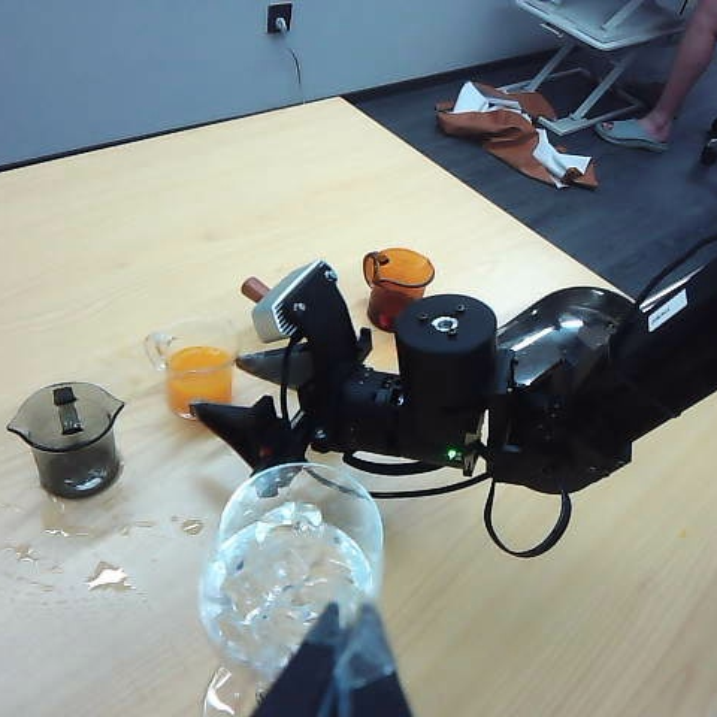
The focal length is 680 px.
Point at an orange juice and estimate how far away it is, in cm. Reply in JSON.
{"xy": [197, 369], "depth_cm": 52.7}
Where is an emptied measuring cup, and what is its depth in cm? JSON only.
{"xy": [64, 421], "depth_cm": 47.9}
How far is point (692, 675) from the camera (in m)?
0.473
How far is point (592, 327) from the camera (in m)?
0.680
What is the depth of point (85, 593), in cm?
43.0
